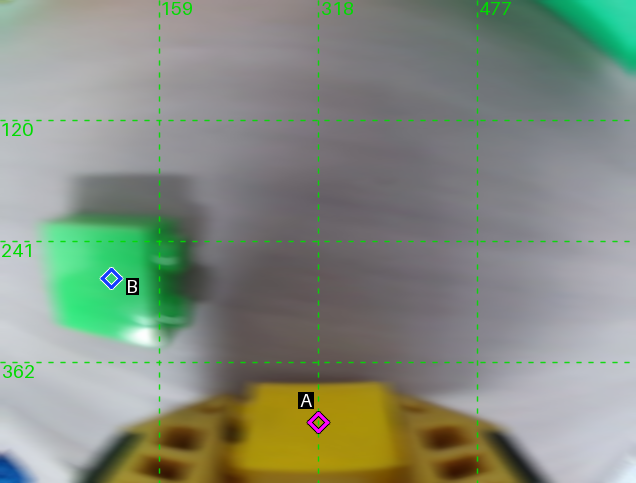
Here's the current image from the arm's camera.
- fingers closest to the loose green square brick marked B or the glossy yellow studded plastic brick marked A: the glossy yellow studded plastic brick
